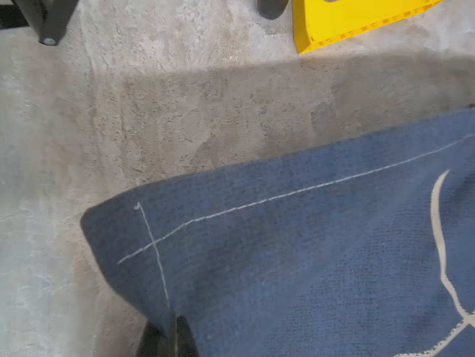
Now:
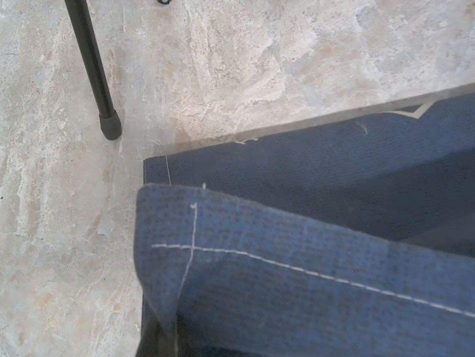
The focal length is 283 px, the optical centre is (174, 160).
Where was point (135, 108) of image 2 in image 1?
[9, 221]
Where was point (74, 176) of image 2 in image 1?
out of view
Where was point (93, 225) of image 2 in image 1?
out of view
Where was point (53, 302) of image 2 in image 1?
out of view
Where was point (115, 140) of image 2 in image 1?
out of view
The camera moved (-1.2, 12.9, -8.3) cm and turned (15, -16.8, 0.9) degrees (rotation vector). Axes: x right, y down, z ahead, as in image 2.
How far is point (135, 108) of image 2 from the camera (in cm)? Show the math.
Match in image 1: (9, 221)
Lens distortion: small
Without the rotation = (9, 221) rotated by (-15, 16.8, -0.9) degrees = (99, 295)
Shift in y = 295 - 108 = 187 px
Pixels from centre = 295 - 160 = 135 px
Depth = (focal length * move down - pixels from centre * move ahead) / shift = (283 * 12.9 - 135 * (-8.3)) / 187 = (3650.7 - (-1120.5)) / 187 = 4771.2 / 187 = 25.5 cm
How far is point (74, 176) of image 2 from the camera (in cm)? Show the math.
Match in image 1: out of view, so can't triangulate
Estimated depth ~ 25.9 cm
